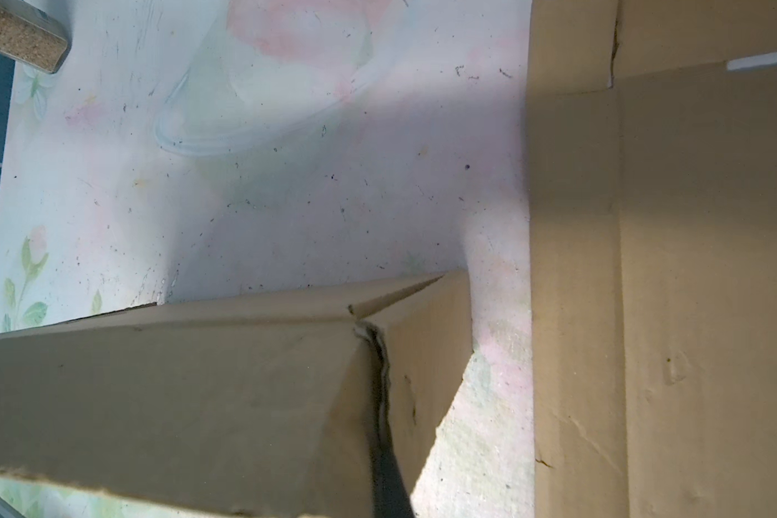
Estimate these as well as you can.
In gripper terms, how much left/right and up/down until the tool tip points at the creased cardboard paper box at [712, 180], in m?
0.18 m to the right / 0.03 m up.

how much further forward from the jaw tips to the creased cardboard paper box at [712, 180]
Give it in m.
0.13 m.

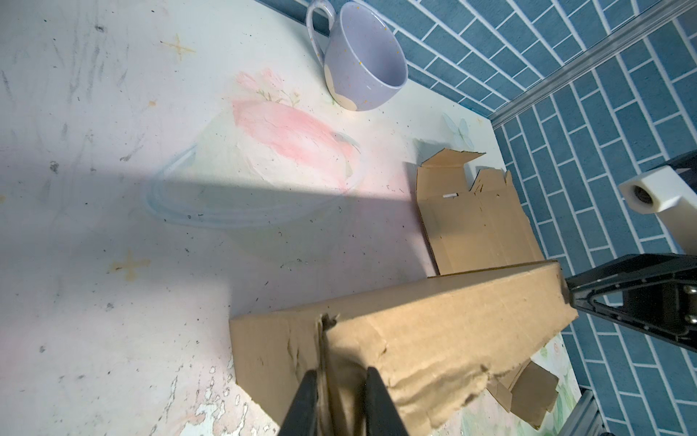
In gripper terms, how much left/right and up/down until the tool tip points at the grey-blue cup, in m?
0.03 m to the right / 0.12 m up.

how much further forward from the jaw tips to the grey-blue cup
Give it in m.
0.30 m.

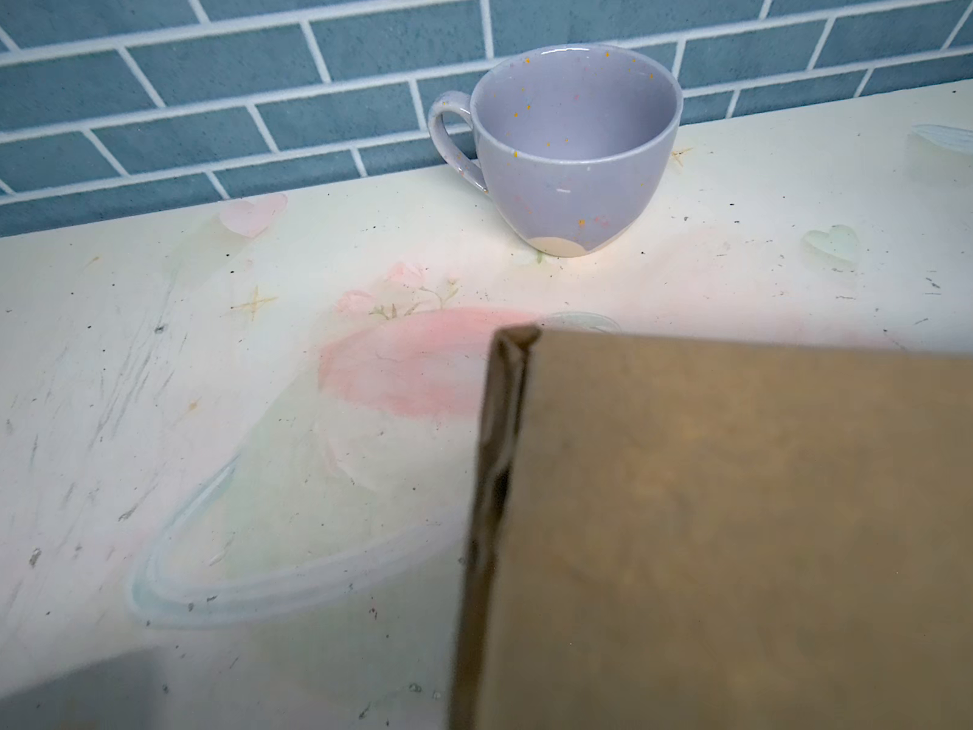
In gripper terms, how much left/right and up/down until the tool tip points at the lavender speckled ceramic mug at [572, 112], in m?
0.04 m to the right / 0.13 m up.

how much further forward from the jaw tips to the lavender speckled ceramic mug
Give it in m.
0.27 m.

